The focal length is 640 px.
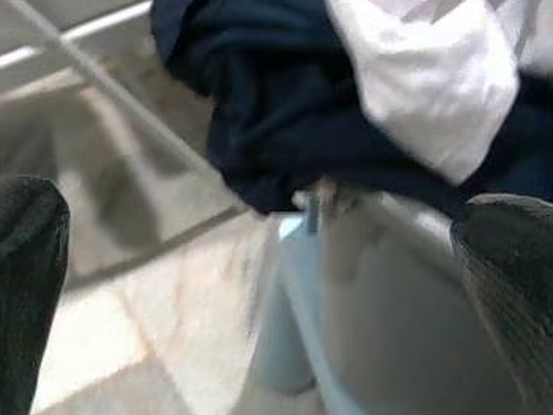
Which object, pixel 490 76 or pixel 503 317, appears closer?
pixel 503 317

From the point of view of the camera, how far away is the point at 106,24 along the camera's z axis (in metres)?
0.741

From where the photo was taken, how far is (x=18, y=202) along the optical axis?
0.083m

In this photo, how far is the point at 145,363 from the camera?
0.934 metres

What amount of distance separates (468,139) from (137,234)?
0.830 metres

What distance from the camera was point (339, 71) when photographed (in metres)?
0.337

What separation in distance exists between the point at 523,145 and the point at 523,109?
1.8cm

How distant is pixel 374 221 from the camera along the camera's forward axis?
37.4cm

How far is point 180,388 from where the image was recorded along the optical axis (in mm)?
912

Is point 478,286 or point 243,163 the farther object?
point 243,163

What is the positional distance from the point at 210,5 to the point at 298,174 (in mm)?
110

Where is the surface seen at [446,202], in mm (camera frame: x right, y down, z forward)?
(84, -2, 326)

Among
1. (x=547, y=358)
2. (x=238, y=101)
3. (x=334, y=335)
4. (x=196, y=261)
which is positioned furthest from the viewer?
(x=196, y=261)

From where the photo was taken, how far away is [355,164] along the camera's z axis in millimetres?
333

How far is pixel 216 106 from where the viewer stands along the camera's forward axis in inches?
15.53

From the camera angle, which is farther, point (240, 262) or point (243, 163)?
point (240, 262)

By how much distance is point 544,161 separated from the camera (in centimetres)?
33.4

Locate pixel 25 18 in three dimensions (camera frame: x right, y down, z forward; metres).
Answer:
(-0.259, -0.195, 0.644)

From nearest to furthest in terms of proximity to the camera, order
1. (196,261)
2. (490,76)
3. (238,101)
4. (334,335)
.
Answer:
(490,76)
(238,101)
(334,335)
(196,261)

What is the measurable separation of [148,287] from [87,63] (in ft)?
1.336

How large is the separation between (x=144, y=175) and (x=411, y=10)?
0.901 m

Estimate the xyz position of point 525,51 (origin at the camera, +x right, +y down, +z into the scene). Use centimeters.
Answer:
(12.9, -8.1, 34.1)
